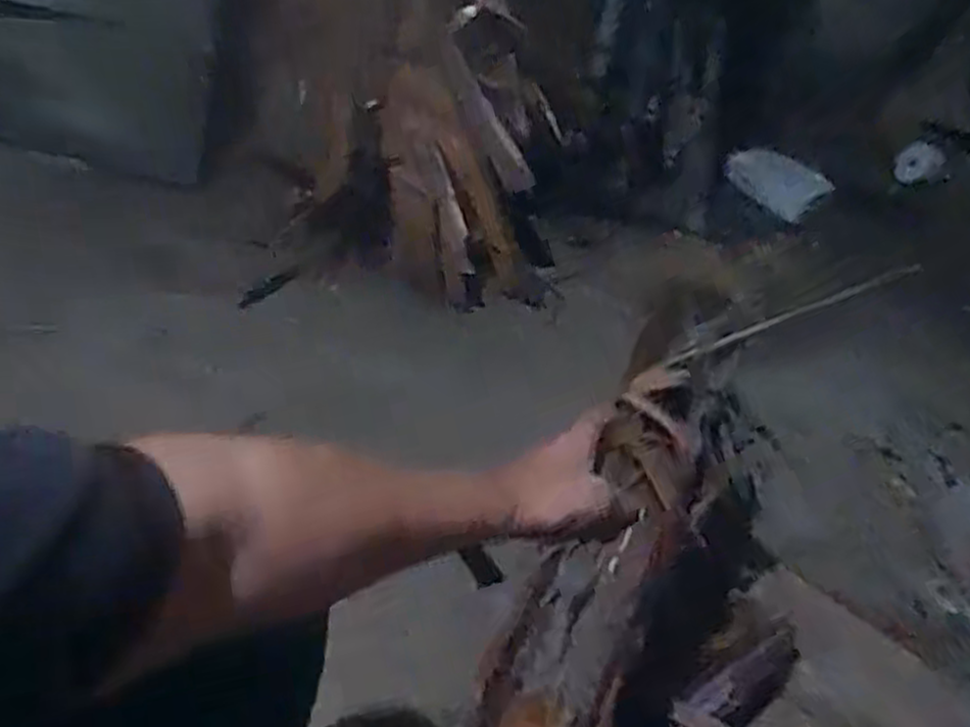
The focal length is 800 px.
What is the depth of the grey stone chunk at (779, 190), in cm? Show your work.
Opposite edges: (731, 153), (814, 205)
Real span ≈ 20.9 cm
Apparent span = √((814 − 731)² + (205 − 153)²) = 98 px
Depth = focal length × real span / apparent span = 800 × 20.9 / 98 = 170.6 cm
